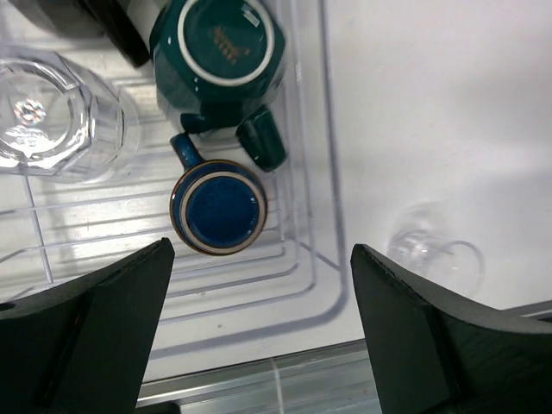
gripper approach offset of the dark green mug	8.5 centimetres
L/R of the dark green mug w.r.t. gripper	left
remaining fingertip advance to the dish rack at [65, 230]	8.4 centimetres
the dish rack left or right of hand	left
